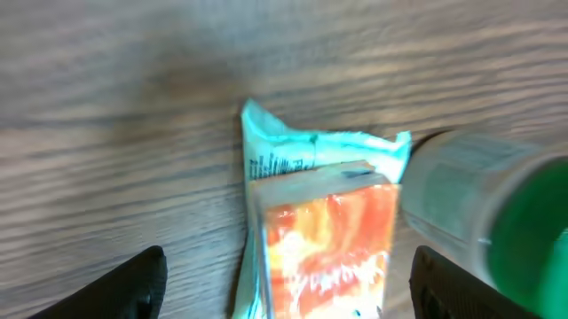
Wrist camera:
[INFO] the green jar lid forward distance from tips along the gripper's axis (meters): 0.009
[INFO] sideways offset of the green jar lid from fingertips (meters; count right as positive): 0.090
